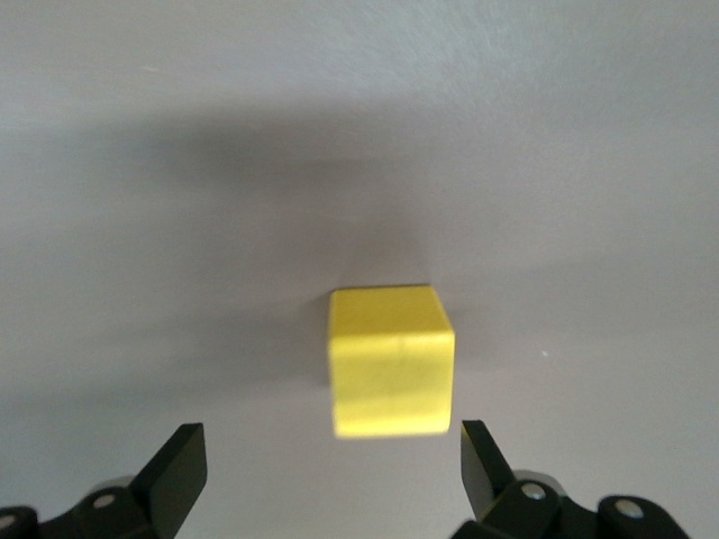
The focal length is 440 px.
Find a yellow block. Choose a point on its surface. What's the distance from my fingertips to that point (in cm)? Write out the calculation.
Where the fingertips would meet: pixel (333, 429), depth ≈ 16.4 cm
Yellow block: pixel (390, 347), depth ≈ 18.0 cm
Ahead = object depth - fingertip depth = 18.0 - 16.4 = 1.6 cm
Right of the fingertips ≈ 2.2 cm
Down from the fingertips ≈ -2.8 cm
Total distance = √(ahead² + right² + down²) = √(1.6² + 2.2² + (-2.8)²) = 3.9 cm
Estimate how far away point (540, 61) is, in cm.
18.7
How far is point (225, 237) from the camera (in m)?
0.213
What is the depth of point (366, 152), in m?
0.199
